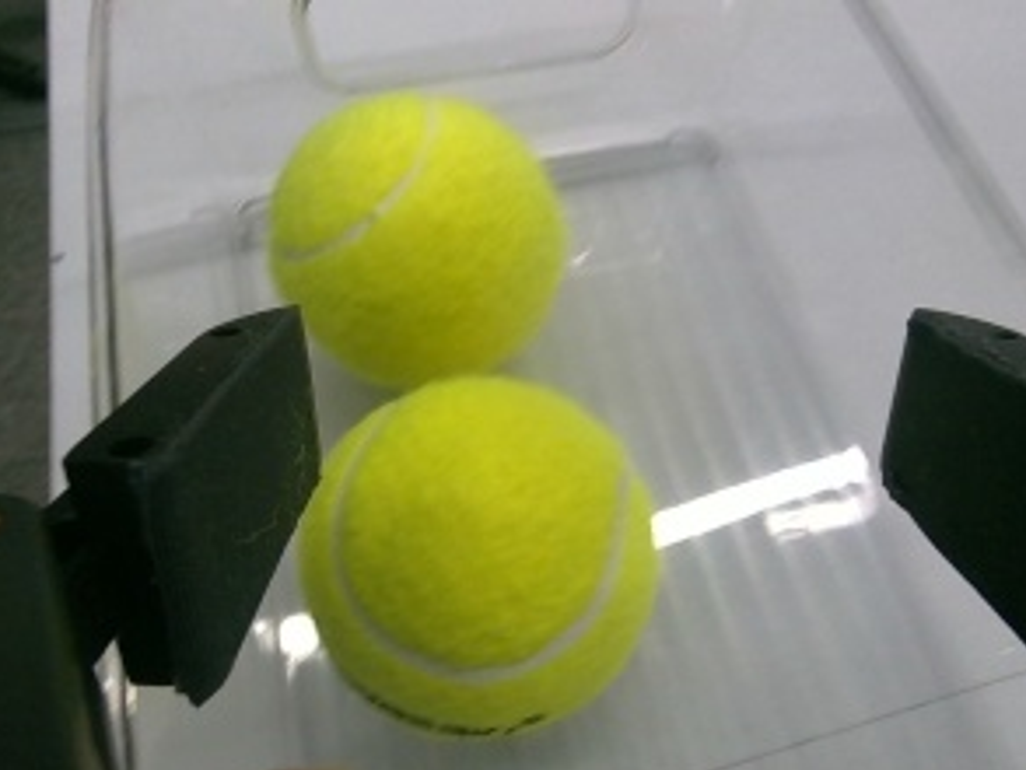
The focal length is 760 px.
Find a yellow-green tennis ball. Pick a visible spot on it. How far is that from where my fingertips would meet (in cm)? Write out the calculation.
Where the fingertips would meet: at (586, 387), depth ≈ 10.8 cm
Yellow-green tennis ball: at (477, 551), depth ≈ 12.2 cm
Ahead = object depth - fingertip depth = 12.2 - 10.8 = 1.4 cm
Right of the fingertips ≈ -1.7 cm
Down from the fingertips ≈ 2.6 cm
Total distance = √(ahead² + right² + down²) = √(1.4² + (-1.7)² + 2.6²) = 3.4 cm
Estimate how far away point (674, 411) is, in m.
0.203
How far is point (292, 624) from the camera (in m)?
0.174
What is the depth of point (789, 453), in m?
0.200
